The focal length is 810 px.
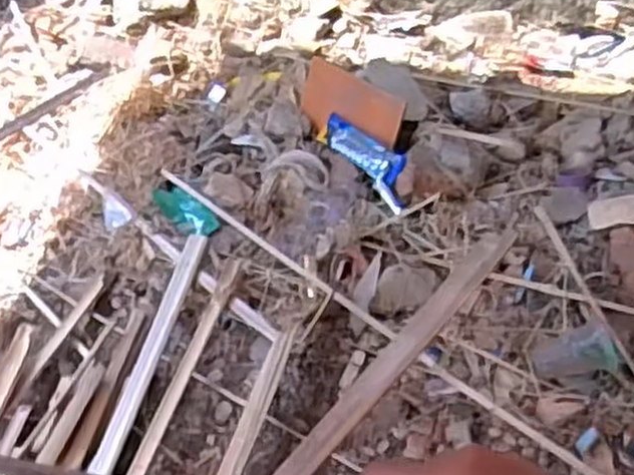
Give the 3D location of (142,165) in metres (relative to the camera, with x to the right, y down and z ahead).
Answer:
(-0.258, -0.106, 1.205)

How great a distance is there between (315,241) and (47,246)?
0.395m

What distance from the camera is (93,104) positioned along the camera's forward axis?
1315 millimetres

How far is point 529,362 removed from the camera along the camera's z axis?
956mm

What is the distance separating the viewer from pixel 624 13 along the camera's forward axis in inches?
54.02

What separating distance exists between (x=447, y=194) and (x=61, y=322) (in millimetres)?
546

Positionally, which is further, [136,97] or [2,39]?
[2,39]

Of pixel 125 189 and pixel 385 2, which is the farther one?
pixel 385 2

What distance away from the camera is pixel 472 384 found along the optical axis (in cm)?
96.2

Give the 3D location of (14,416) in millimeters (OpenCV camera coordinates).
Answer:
(-365, 216, 990)

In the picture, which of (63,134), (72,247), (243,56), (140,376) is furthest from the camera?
(243,56)

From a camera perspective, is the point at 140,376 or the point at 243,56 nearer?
the point at 140,376

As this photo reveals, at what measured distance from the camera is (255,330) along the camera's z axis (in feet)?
3.395

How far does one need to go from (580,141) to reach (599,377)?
41.3 centimetres

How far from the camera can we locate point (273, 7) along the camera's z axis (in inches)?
59.96

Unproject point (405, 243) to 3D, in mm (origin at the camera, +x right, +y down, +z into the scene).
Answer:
(118, 7, 1067)

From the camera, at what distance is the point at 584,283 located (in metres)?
0.994

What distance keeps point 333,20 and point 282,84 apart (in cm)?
23.5

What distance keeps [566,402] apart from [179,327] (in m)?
0.494

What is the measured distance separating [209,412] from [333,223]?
0.302 meters

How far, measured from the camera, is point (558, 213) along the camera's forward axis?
107.7 centimetres

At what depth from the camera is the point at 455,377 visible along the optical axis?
3.132 ft

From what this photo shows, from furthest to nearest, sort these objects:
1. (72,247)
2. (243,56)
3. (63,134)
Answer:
(243,56) → (63,134) → (72,247)
